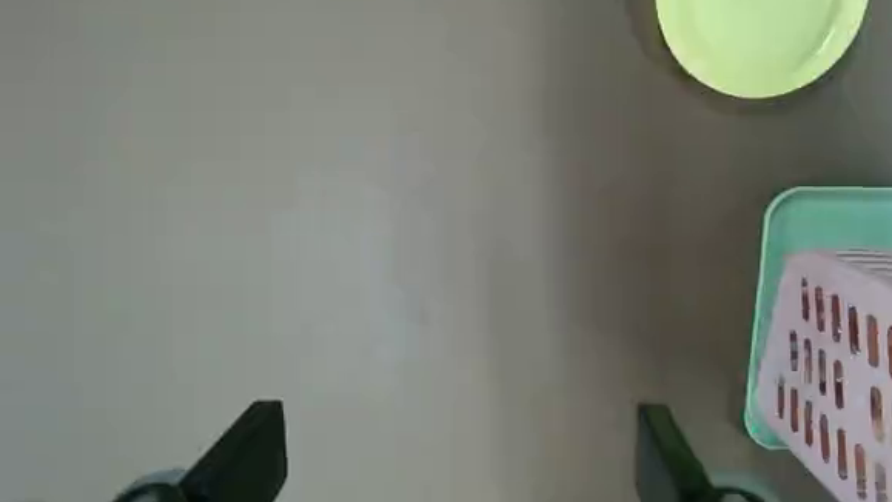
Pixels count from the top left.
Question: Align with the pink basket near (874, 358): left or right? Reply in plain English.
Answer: Right, I think.

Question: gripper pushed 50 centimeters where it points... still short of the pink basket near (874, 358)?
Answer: no

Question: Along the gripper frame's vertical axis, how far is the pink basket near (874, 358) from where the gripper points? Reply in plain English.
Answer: It's 6.4 centimeters down.

